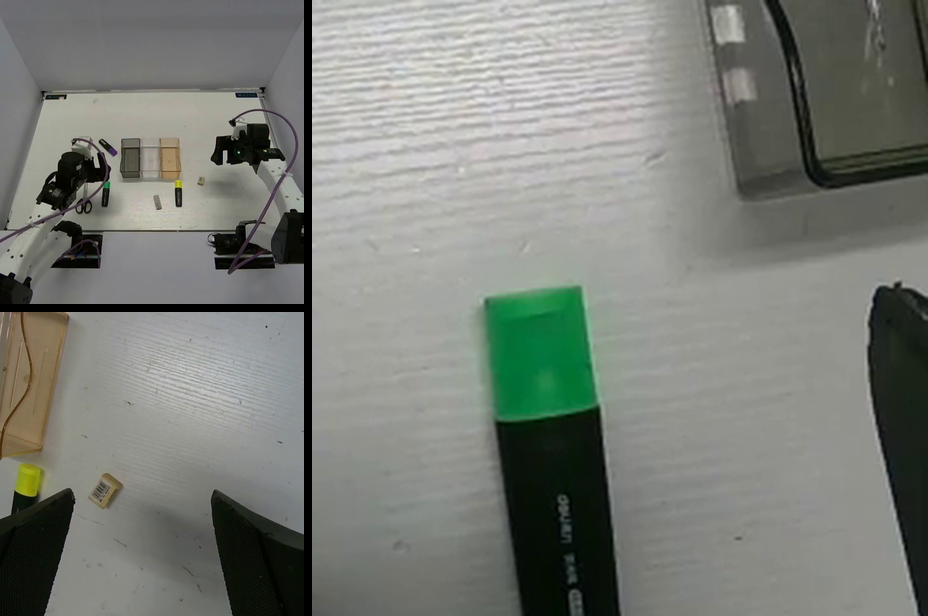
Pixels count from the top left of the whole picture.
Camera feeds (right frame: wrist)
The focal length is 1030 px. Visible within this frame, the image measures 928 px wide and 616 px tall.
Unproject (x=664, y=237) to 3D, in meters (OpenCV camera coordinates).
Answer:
(0.013, -0.020, 0.289)

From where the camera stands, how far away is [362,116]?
0.27 metres

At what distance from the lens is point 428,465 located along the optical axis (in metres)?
0.28

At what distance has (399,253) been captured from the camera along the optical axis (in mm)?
275

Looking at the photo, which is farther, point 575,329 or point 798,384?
point 798,384

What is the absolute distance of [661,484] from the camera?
11.40 inches

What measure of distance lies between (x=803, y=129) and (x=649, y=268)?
7.4 centimetres

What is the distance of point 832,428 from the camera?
0.983 feet

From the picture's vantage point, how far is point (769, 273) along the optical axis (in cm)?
29.6

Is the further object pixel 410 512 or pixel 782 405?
pixel 782 405

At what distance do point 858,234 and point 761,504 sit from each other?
3.23 inches

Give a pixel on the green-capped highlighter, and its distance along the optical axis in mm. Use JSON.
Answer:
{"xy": [551, 478], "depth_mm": 267}

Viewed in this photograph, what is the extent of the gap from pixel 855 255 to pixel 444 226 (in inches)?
4.67

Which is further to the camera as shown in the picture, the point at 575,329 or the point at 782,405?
the point at 782,405

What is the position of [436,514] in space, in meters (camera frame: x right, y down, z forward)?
(-0.048, 0.054, 0.277)

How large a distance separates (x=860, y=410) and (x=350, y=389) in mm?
143

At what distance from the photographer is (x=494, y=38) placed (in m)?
0.28

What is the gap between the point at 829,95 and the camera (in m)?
0.30
